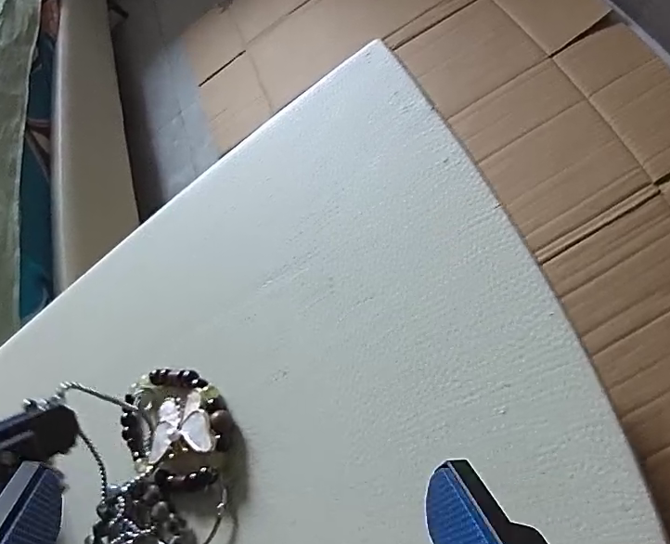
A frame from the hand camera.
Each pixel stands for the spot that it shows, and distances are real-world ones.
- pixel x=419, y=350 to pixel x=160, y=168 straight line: 100 cm
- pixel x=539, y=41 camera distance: 75 cm
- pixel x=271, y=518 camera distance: 20 cm
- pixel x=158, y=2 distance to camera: 141 cm
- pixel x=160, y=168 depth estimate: 110 cm
